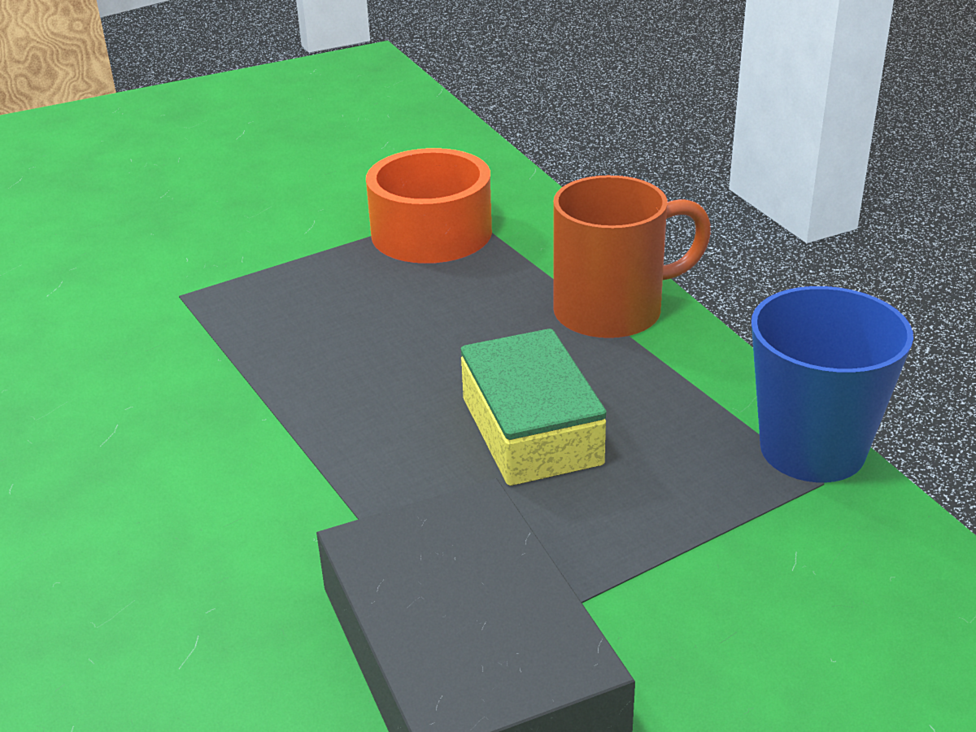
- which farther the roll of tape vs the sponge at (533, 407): roll of tape
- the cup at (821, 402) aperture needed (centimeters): 7.2
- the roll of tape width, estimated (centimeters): 8.8
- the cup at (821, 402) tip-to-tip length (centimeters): 10.9
